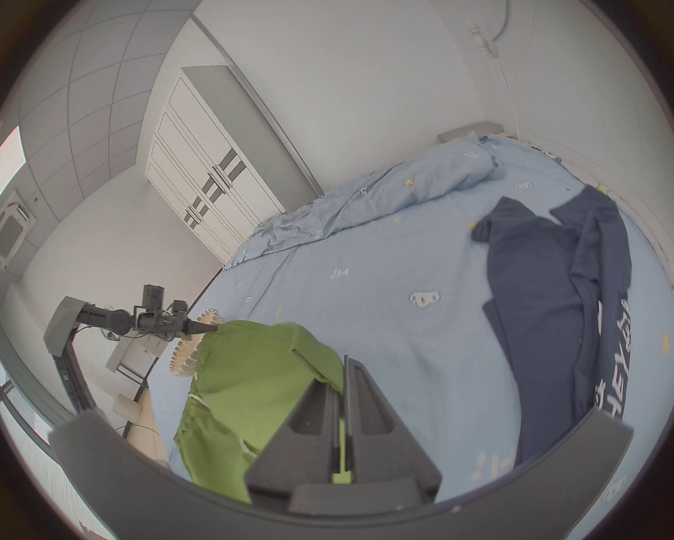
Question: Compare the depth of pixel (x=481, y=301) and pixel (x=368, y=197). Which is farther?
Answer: pixel (x=368, y=197)

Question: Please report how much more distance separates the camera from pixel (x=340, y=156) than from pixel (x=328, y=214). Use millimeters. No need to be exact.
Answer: 715 mm

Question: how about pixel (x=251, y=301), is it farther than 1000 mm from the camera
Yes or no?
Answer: no

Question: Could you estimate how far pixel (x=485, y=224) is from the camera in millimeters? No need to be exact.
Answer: 279 mm

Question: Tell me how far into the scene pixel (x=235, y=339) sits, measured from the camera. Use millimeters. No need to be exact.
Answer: 339 mm

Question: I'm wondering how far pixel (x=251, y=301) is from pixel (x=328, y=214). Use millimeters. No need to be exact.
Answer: 435 mm

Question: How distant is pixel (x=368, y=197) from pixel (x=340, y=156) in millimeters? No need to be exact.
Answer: 1089 mm

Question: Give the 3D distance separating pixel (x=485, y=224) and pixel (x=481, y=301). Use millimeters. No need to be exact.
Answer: 160 mm

